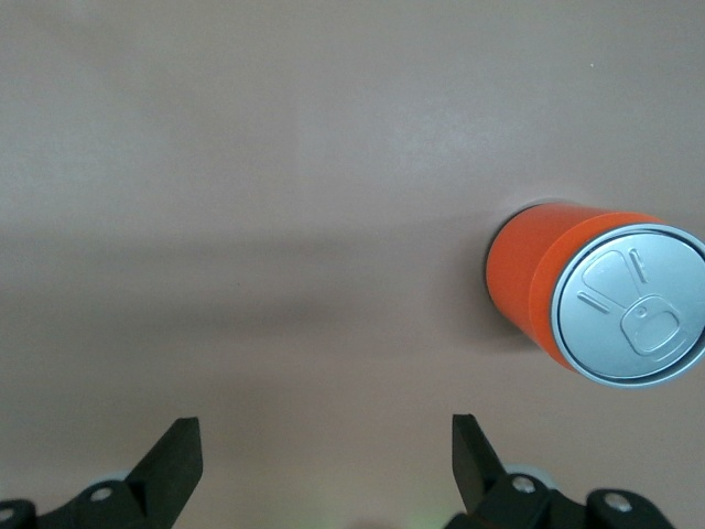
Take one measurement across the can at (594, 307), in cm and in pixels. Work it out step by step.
True size ≈ 16.9 cm
Edges: (585, 376), (609, 209)
Size in the image = sqrt((609 - 585)^2 + (376 - 209)^2) = 169 px
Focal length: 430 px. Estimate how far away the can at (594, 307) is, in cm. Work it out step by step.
Distance = focal length * true size / size in the image = 430 * 16.9 / 169 = 43.0 cm
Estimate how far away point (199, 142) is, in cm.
58.6
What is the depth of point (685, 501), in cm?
66.9
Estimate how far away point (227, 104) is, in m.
0.575
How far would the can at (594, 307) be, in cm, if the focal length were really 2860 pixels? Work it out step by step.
Distance = focal length * true size / size in the image = 2860 * 16.9 / 169 = 286.0 cm
